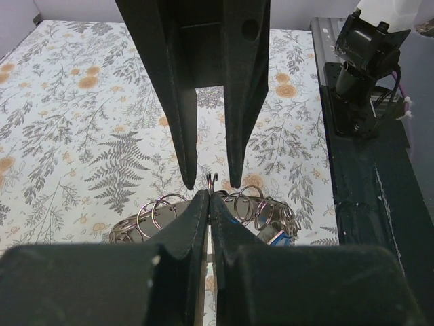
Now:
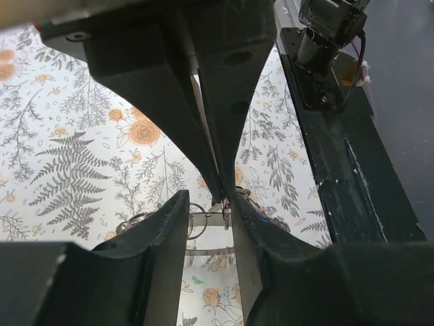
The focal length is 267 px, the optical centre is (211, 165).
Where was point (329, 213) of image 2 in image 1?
[344, 233]
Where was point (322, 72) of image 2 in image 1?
[358, 103]
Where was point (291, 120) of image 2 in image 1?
[319, 143]
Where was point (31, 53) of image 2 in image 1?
[111, 70]
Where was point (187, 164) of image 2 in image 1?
[215, 167]
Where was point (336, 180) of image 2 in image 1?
[357, 204]
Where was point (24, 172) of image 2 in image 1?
[86, 156]
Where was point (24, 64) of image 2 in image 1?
[104, 78]
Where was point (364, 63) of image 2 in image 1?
[407, 99]
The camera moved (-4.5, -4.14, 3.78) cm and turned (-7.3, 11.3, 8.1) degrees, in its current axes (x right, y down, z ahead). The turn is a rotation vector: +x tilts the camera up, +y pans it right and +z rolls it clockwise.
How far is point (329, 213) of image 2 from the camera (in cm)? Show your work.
In image 1: (344, 233)
Lens distortion: small
Without the rotation = (344, 233) rotated by (7.3, -11.3, -8.1) degrees = (287, 180)
Disparity in x = 287 - 329 = -42 px
Pixels from centre = 287 - 211 = 76 px
Depth = (focal length × move right - pixels from centre × move ahead) / disparity = (267 × (-4.5) - 76 × 3.78) / (-42) = (-1201.5 - 287.28) / (-42) = -1488.78 / (-42) = 35.4 cm
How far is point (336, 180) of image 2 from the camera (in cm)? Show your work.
In image 1: (357, 204)
Lens distortion: small
Without the rotation = (357, 204) rotated by (7.3, -11.3, -8.1) degrees = (295, 152)
Disparity in x = 295 - 336 = -41 px
Pixels from centre = 295 - 211 = 84 px
Depth = (focal length × move right - pixels from centre × move ahead) / disparity = (267 × (-4.5) - 84 × 3.78) / (-41) = (-1201.5 - 317.52) / (-41) = -1519.02 / (-41) = 37.0 cm
